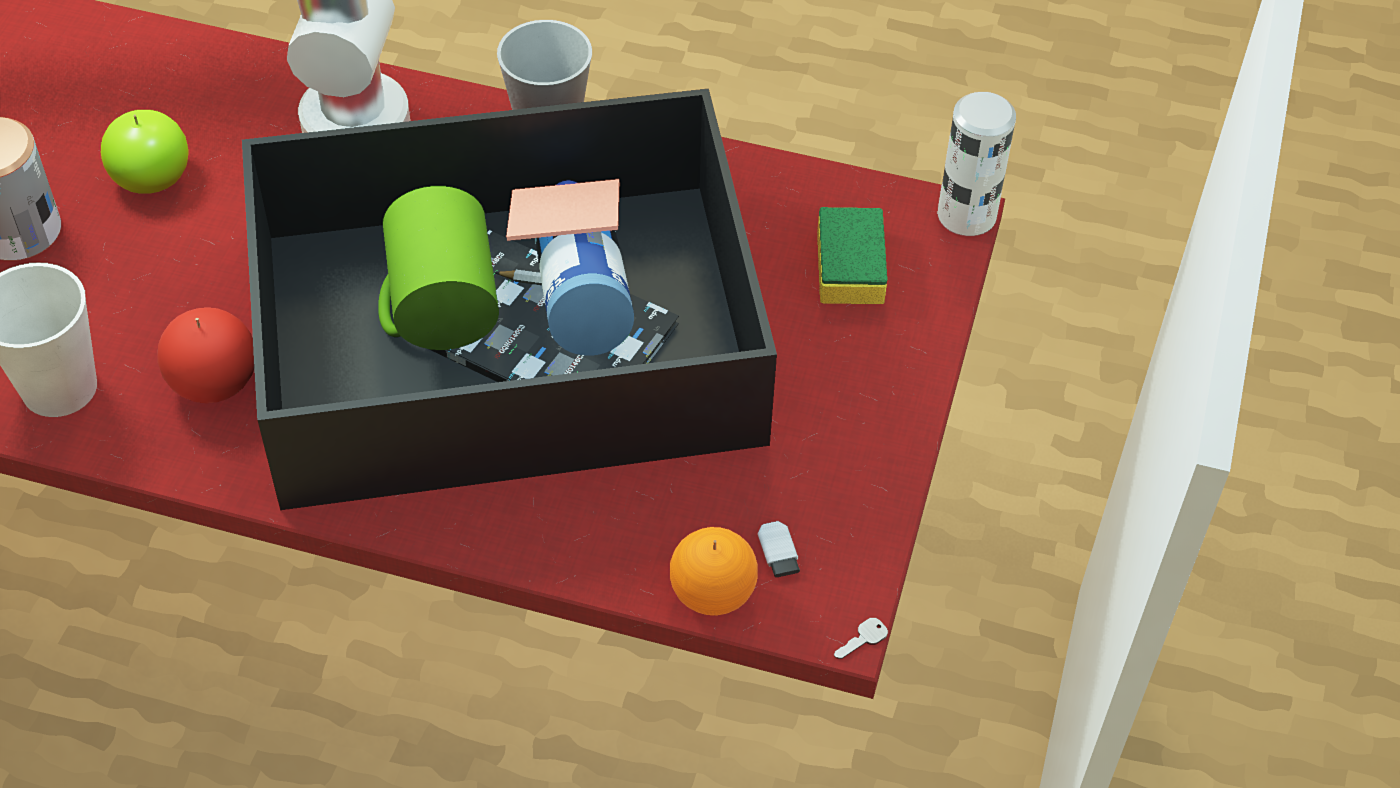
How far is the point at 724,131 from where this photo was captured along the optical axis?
2.76 meters

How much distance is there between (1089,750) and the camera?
1.56 metres

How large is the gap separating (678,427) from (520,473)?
13.4cm

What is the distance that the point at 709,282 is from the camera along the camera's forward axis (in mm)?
1788

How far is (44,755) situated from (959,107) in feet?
3.91

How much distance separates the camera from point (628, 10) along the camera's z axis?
114.39 inches

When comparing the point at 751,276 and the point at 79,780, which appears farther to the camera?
the point at 79,780

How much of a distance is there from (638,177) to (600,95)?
995mm

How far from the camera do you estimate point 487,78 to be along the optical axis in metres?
2.81

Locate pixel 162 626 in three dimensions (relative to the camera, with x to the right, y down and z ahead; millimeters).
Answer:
(-598, 259, 2270)

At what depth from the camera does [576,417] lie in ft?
5.27

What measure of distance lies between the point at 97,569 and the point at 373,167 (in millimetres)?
788

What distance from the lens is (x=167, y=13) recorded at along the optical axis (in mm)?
2883

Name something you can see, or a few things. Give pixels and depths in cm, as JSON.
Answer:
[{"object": "cup", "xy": [544, 64], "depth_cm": 189.6}]

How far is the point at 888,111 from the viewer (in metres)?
2.79

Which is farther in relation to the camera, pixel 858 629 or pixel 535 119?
pixel 535 119

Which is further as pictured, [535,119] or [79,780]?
[79,780]

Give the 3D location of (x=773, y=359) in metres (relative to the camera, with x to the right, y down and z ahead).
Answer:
(0.057, -0.027, 1.593)
